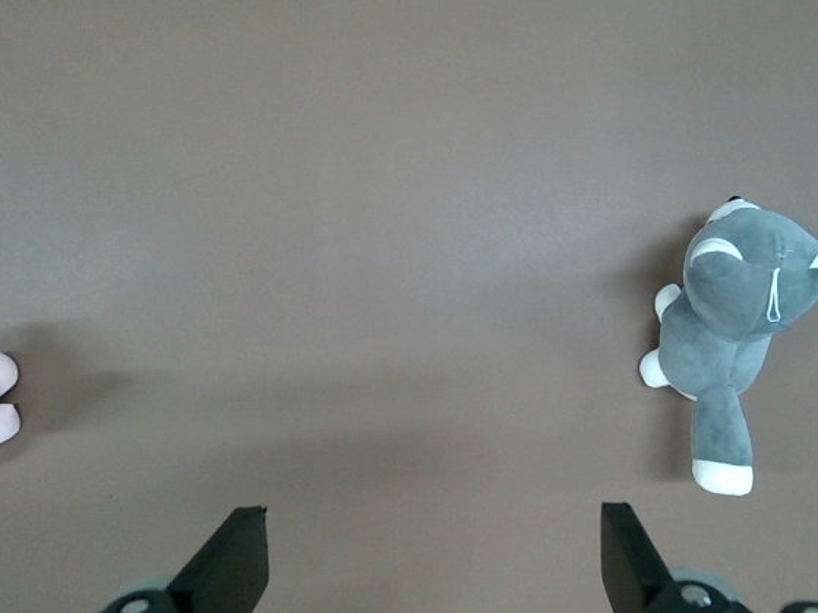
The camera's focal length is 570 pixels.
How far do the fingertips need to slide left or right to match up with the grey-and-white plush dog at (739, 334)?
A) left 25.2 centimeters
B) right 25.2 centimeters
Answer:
B
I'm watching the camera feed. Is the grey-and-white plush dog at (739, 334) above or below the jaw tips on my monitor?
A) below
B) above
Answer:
B
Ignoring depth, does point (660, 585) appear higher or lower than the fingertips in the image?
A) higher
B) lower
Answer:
B
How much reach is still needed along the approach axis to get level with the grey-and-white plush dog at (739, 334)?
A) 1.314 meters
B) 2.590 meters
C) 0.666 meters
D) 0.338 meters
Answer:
D
